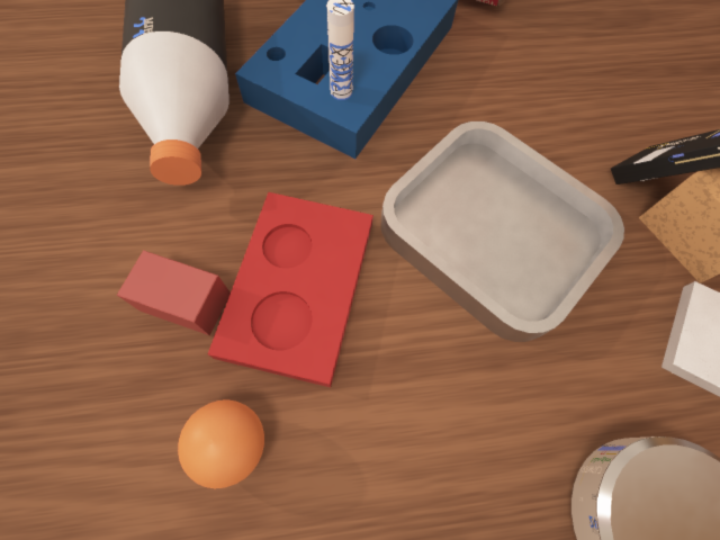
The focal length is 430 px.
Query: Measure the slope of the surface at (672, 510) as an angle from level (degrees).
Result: 0°
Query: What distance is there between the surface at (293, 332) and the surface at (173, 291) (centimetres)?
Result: 7.2 centimetres
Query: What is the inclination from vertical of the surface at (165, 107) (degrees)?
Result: 62°
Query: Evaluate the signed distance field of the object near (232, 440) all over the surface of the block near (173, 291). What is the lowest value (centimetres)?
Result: 4.4 centimetres
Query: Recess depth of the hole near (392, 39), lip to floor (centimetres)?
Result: 2.2 centimetres
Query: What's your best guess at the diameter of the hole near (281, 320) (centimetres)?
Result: 3.7 centimetres
